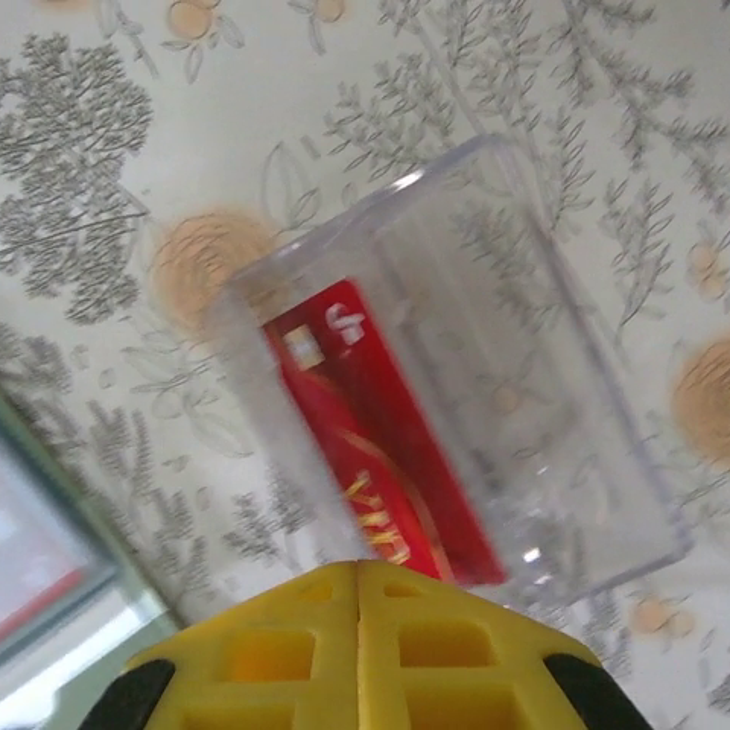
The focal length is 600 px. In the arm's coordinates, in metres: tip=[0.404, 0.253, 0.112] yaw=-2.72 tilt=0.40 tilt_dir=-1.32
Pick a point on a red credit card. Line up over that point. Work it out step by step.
Red credit card: pixel (330, 341)
Going straight down, the gripper lands at: (336, 487)
Error right in the picture: about -0.001 m
Error up in the picture: about 0.040 m
Picture right, in the arm's axes = (cos(yaw), sin(yaw)) = (cos(-2.72), sin(-2.72)) = (-0.912, -0.409)
Picture up, in the arm's axes = (-sin(yaw), cos(yaw)) = (0.409, -0.912)
Move = error right * picture right + error up * picture up = -0.001 * (-0.912, -0.409) + 0.040 * (0.409, -0.912) = (0.017, -0.036) m
New position = tip + move = (0.404, 0.253) + (0.017, -0.036) = (0.421, 0.217) m
Distance to move = sqrt(0.017^2 + (-0.036)^2) = 0.040 m
Lined up to begin with (within 0.02 m)? 0.040 >= 0.02, so no
